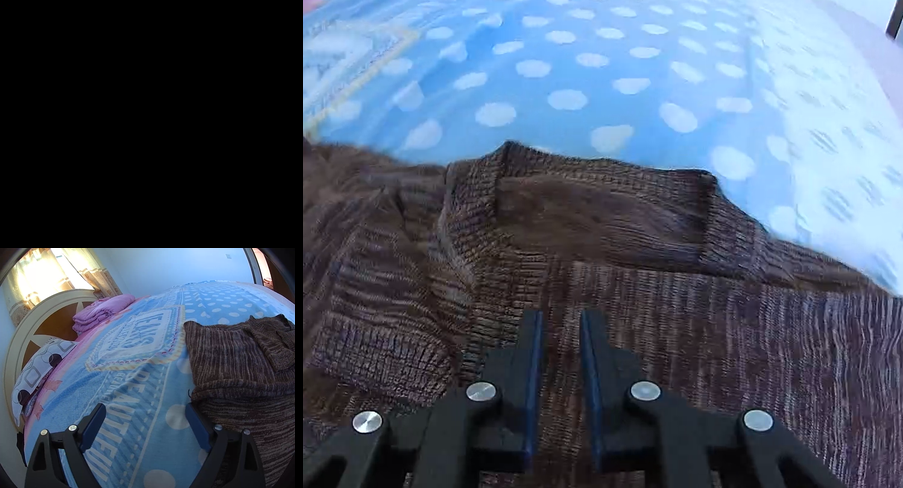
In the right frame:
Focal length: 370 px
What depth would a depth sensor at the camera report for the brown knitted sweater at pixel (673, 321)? I'd say 159 mm.
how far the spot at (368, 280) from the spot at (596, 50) Just about 288 mm.
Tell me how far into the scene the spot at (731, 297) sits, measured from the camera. 166 mm, roughly.
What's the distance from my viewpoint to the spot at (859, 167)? 261 mm from the camera.
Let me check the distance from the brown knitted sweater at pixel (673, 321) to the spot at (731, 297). My estimate is 31 mm.
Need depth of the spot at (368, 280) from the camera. That's 156 mm.
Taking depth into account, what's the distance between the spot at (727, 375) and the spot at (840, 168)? About 212 mm, straight-line.
